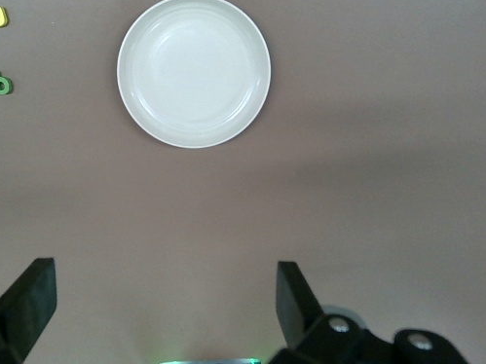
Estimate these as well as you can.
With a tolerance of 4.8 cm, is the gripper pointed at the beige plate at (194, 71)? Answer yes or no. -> no
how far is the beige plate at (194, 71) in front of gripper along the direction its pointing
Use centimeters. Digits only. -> 35.7
